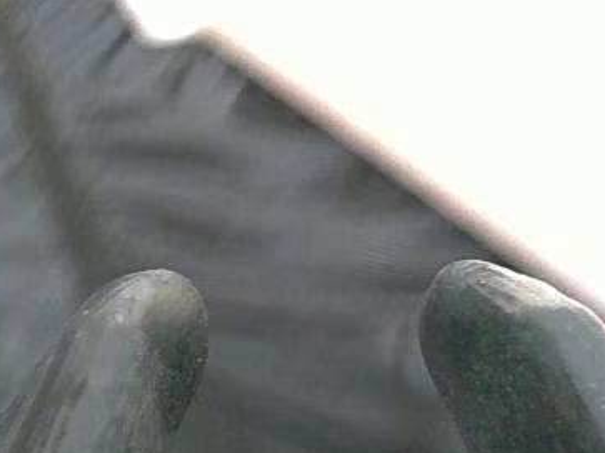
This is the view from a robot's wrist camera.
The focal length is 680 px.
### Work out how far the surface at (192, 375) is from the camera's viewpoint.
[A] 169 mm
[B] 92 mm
[B] 92 mm

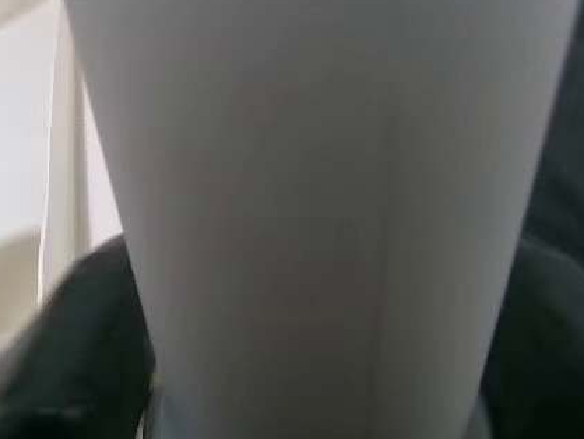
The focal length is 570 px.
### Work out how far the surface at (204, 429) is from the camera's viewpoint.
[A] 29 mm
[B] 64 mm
[B] 64 mm

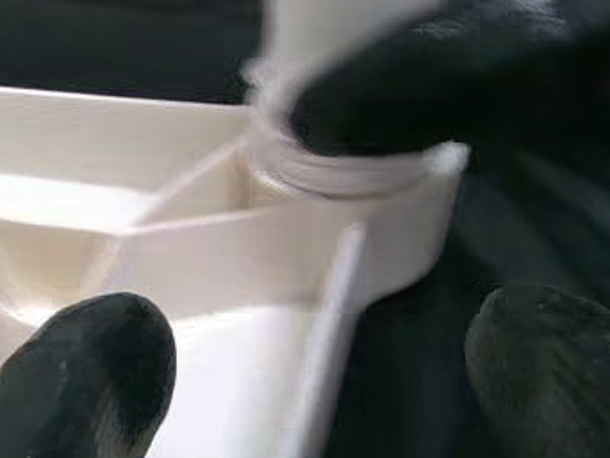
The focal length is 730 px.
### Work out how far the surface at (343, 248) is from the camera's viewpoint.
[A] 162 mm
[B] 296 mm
[A] 162 mm

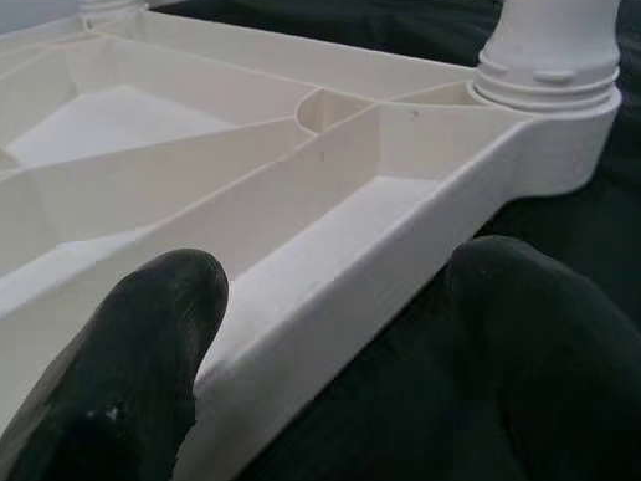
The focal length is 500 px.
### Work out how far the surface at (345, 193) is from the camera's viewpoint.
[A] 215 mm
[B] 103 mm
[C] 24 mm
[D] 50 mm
[A] 215 mm

